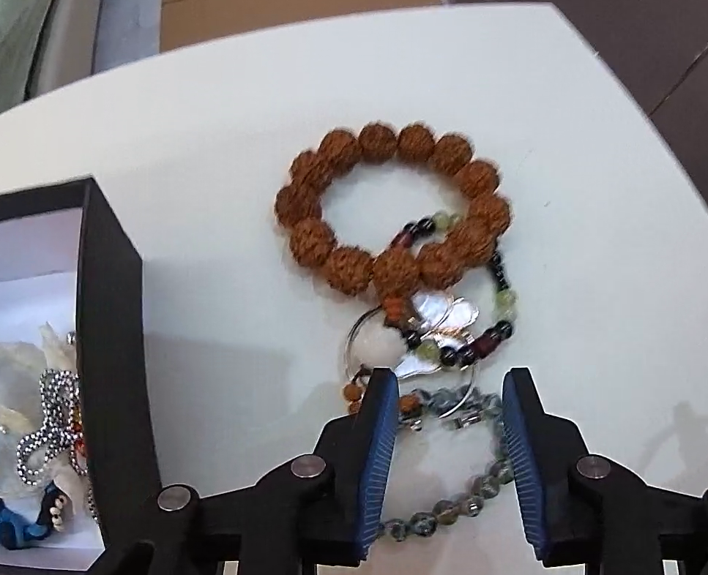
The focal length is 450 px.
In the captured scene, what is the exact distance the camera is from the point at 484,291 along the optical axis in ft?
0.597

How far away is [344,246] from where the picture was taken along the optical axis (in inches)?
6.49

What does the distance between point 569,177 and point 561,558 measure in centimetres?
19.7

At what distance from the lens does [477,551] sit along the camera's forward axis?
143 millimetres

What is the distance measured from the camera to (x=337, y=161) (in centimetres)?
18.4

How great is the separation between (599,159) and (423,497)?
0.195 metres

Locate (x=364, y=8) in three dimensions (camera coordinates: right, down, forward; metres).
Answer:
(-0.002, -0.625, 0.880)

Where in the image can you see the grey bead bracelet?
(466,478)

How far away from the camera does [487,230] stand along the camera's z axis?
171 millimetres

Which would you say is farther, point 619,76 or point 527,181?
point 619,76

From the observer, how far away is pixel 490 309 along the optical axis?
17.9 centimetres

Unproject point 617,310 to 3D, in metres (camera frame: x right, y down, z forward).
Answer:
(0.121, 0.012, 0.183)

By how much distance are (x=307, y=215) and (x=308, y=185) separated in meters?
0.013

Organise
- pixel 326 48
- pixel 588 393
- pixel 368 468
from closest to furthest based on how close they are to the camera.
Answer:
1. pixel 368 468
2. pixel 588 393
3. pixel 326 48

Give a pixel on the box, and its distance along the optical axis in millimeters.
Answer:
(111, 312), 129 millimeters

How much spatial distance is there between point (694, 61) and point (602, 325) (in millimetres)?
530

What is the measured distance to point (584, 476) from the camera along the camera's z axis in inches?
2.65

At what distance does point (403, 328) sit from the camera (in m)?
0.162
